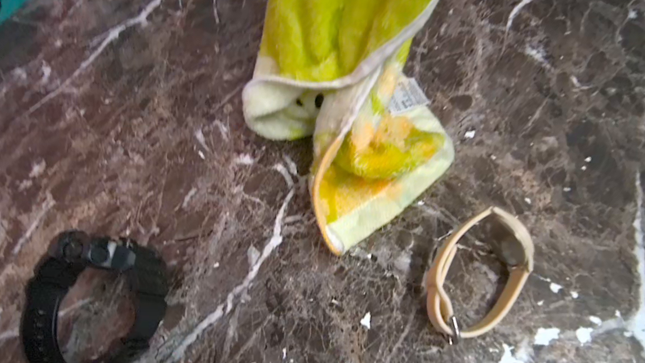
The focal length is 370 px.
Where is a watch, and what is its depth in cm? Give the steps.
Location: (77, 253)
Opposite edges: (27, 297), (161, 320)
Size in the image = sqrt((161 - 27)^2 + (320 - 297)^2) = 136 px
True size: about 7.6 cm
Depth = focal length * true size / size in the image = 370 * 7.6 / 136 = 20.7 cm
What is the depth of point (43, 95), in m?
0.330
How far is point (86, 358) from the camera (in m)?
0.222
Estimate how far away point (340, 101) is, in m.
0.228
